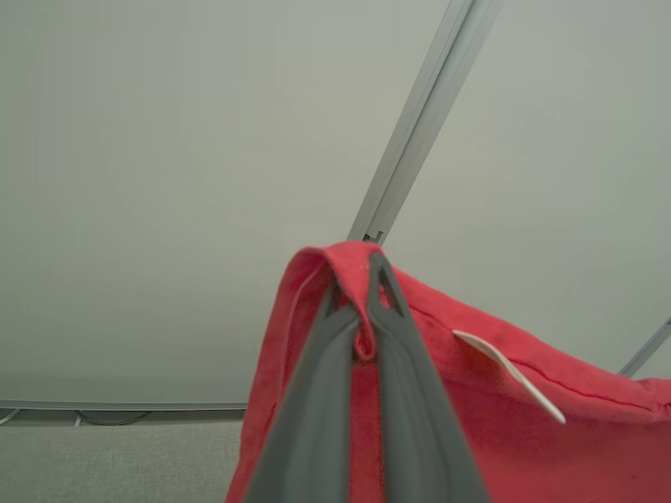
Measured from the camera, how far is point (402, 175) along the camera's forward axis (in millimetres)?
507

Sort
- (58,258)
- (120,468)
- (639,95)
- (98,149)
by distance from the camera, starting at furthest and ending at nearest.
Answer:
(639,95) → (58,258) → (98,149) → (120,468)

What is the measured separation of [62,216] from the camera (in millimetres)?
439

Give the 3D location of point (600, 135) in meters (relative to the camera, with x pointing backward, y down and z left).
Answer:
(-0.540, -0.203, -0.461)

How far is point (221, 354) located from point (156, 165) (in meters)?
0.328

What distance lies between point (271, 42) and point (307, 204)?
205 millimetres

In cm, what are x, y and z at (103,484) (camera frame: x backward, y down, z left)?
(-28.8, 18.8, 18.7)

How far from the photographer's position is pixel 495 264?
635 millimetres

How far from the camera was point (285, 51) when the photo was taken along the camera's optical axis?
399 mm

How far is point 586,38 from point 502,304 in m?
0.499

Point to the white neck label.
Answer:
(534, 391)

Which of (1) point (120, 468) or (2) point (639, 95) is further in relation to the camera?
(2) point (639, 95)

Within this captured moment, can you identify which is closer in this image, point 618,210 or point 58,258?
point 58,258

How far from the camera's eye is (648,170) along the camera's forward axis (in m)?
0.602

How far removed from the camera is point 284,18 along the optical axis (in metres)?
0.383

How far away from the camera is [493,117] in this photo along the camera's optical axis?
0.488 metres

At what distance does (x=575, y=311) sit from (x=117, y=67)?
965mm

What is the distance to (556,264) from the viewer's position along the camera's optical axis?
673 millimetres
